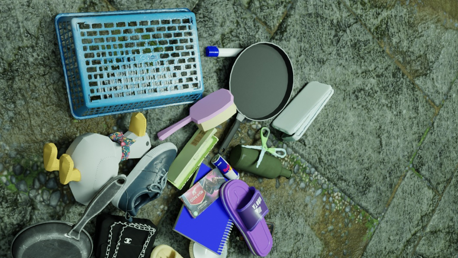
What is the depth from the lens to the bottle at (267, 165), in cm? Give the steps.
Edge pixels: (229, 154), (291, 174)
Physical span across the view ≈ 19.6 cm
Apparent span = √((291 − 229)² + (174 − 154)²) = 65 px
Focal length ≈ 400 px
Depth = focal length × physical span ÷ apparent span = 400 × 19.6 ÷ 65 = 120.6 cm
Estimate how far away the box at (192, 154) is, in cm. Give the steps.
Edge pixels: (215, 127), (172, 184)
Physical span across the view ≈ 19.8 cm
Apparent span = √((215 − 172)² + (184 − 127)²) = 71 px
Depth = focal length × physical span ÷ apparent span = 400 × 19.8 ÷ 71 = 111.5 cm
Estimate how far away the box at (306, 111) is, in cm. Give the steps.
Edge pixels: (330, 85), (281, 138)
Physical span across the view ≈ 22.1 cm
Apparent span = √((330 − 281)² + (138 − 85)²) = 72 px
Depth = focal length × physical span ÷ apparent span = 400 × 22.1 ÷ 72 = 122.8 cm
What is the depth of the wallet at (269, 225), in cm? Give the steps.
Edge pixels: (236, 237), (274, 230)
Physical span across the view ≈ 12.0 cm
Apparent span = √((274 − 236)² + (237 − 230)²) = 39 px
Depth = focal length × physical span ÷ apparent span = 400 × 12.0 ÷ 39 = 123.1 cm
